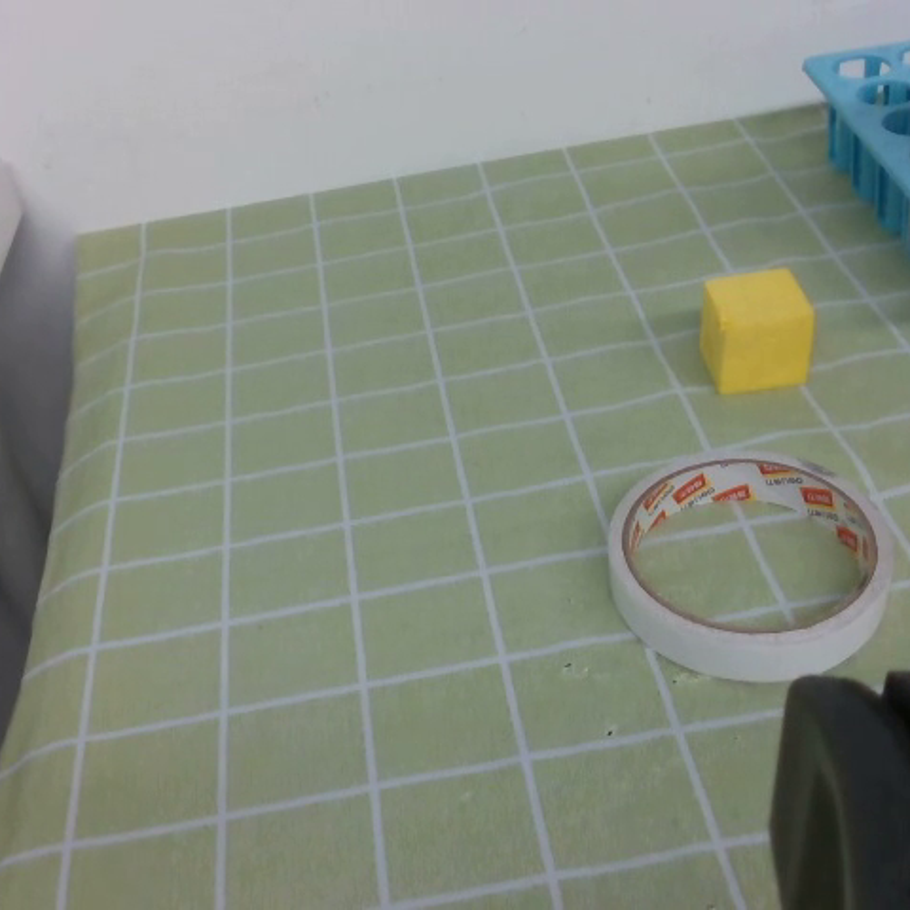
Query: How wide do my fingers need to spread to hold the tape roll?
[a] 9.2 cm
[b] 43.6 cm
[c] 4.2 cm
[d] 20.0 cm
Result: [a]
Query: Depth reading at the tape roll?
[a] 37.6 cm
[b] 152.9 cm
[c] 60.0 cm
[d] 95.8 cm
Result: [a]
